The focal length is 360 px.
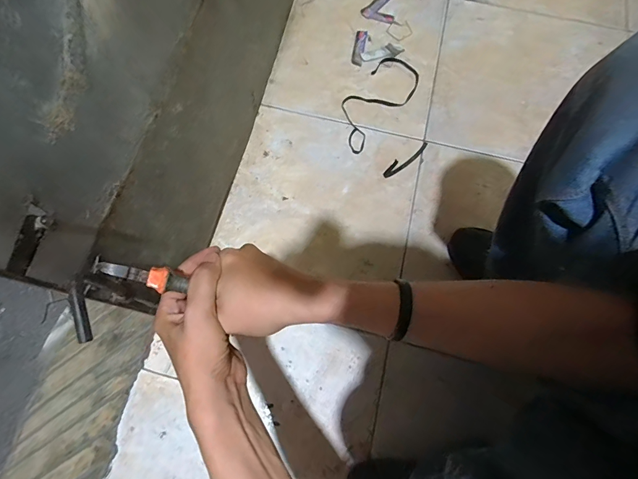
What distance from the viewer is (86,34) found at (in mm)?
217

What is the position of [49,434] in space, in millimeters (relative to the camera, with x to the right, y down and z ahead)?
(-468, 339, 584)

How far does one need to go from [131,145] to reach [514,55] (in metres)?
0.870

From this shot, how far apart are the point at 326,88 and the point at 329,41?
0.418ft

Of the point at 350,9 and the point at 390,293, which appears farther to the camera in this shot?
the point at 350,9

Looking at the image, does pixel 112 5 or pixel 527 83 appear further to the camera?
pixel 527 83

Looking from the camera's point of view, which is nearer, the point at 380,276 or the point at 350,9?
the point at 380,276

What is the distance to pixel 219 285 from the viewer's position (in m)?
0.315

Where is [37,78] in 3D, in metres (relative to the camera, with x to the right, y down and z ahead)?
(-0.160, -0.091, 0.191)

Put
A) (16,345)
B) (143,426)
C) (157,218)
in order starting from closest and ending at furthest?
(157,218)
(143,426)
(16,345)

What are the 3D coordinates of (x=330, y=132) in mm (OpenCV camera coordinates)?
(20, -218, 748)

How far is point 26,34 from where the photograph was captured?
0.177 m

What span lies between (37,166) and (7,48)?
0.220 ft

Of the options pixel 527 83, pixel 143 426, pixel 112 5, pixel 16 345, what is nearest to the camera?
pixel 112 5

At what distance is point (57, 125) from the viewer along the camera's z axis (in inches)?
8.43

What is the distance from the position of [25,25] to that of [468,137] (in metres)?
0.756

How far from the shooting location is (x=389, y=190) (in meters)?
0.725

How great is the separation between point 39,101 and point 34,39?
3.3 centimetres

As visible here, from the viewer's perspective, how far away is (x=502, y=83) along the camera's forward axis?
32.33 inches

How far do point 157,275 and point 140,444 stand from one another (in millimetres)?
418

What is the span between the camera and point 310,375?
23.93 inches

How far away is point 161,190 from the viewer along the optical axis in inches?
15.12

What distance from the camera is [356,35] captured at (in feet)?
2.706
